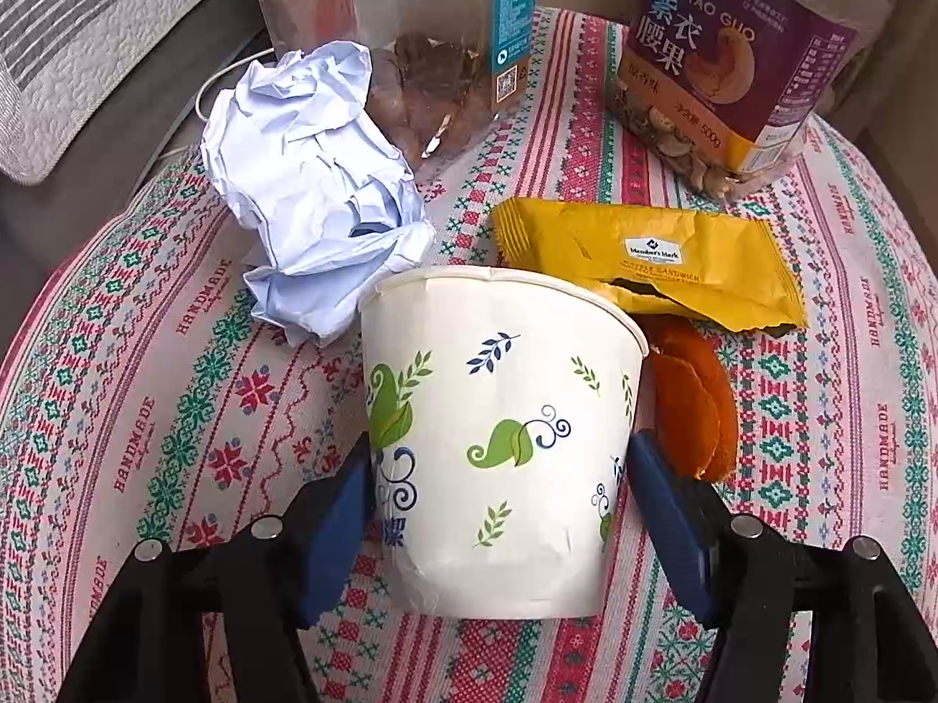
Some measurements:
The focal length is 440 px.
Question: Which has fewer pixel columns between it and the image's right edge: the paper cup at pixel (502,380) or the orange scrap at pixel (697,432)?
Answer: the orange scrap

Question: Tapping the orange scrap at pixel (697,432) on its left edge sends it which way, away from the centre or toward the centre of the image?
Answer: away from the centre

Question: Compared with the paper cup at pixel (502,380), which side edge of the frame is the yellow packet at pixel (653,261) closer to, left or right?
Answer: right

Question: If the camera wanted to lean toward the yellow packet at pixel (653,261), which way would it lean, right or left?
Answer: right

Question: Which direction, left or right, would you tug the white paper at pixel (295,154) to get it nearer the middle of the image?
Answer: right

Question: If the picture were flipped upside down, would the yellow packet at pixel (653,261) be below the paper cup at pixel (502,380)?
Answer: yes

